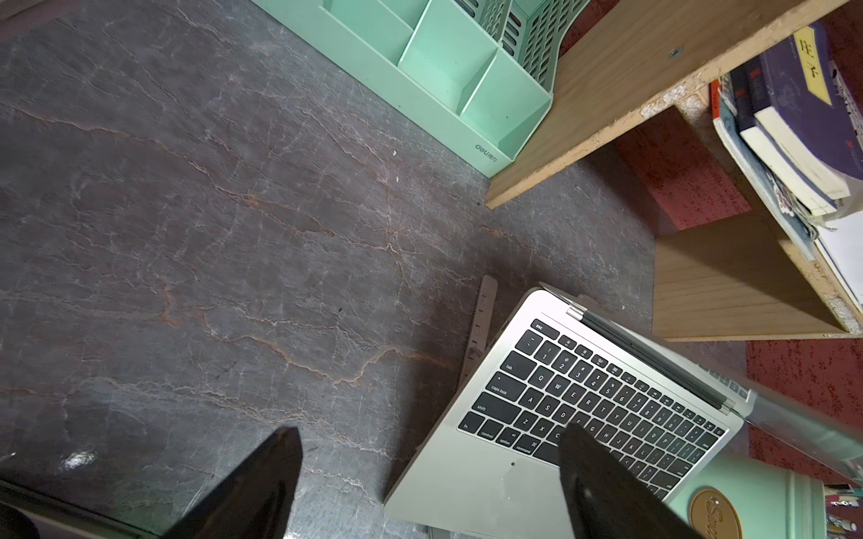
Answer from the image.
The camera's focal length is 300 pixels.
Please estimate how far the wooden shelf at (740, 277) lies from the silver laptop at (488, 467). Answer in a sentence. Going straight from the wooden shelf at (740, 277) to the silver laptop at (488, 467) covers 47.1cm.
